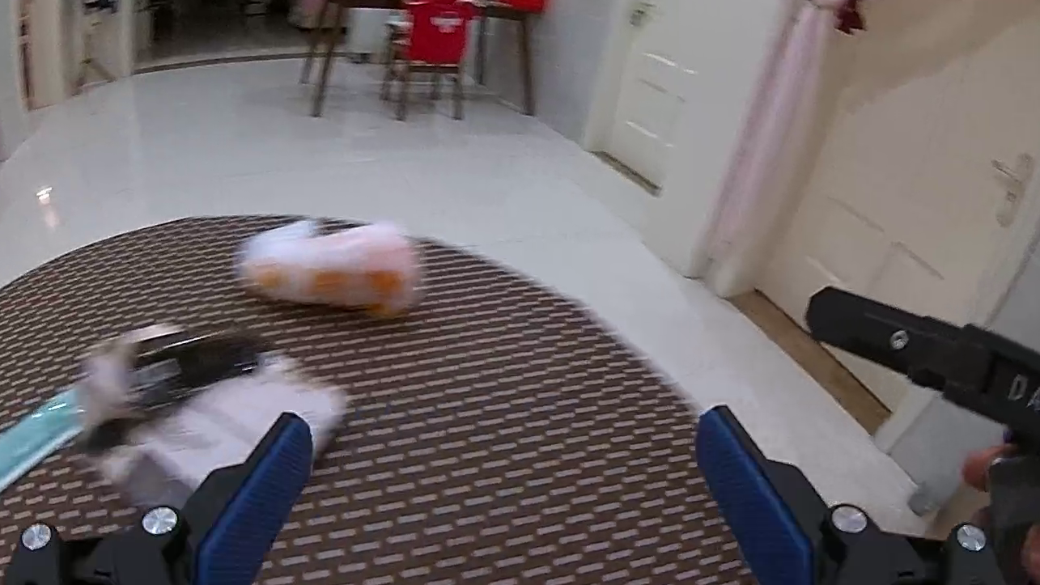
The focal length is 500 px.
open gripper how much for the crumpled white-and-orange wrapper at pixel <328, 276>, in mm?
roughly 45 mm
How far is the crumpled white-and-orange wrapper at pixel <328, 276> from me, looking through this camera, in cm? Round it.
The depth is 27 cm.
